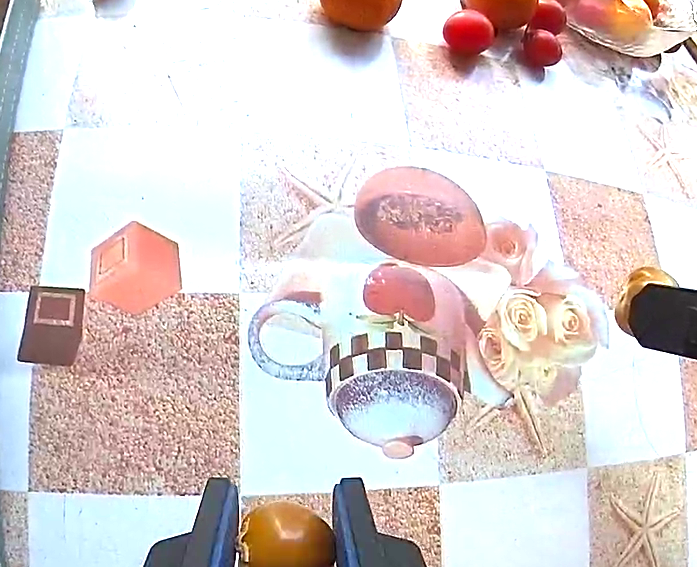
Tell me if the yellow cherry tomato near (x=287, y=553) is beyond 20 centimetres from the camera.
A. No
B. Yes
A
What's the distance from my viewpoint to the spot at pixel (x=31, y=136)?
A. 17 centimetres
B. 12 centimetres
A
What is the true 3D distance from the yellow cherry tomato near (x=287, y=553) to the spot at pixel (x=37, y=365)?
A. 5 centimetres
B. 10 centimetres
B
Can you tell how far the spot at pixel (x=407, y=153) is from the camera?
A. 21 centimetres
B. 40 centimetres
A
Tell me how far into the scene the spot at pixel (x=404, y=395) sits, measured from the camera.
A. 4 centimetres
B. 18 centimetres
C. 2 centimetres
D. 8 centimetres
B
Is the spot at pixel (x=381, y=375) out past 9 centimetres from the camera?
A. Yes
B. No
A
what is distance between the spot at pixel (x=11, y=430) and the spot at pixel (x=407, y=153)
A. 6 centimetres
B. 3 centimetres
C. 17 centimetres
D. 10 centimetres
C
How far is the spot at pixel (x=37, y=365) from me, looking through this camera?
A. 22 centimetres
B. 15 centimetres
B
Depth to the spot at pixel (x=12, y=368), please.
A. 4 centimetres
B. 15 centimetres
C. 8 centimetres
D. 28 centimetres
B
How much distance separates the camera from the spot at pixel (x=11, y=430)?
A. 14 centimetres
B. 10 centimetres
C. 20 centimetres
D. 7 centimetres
A
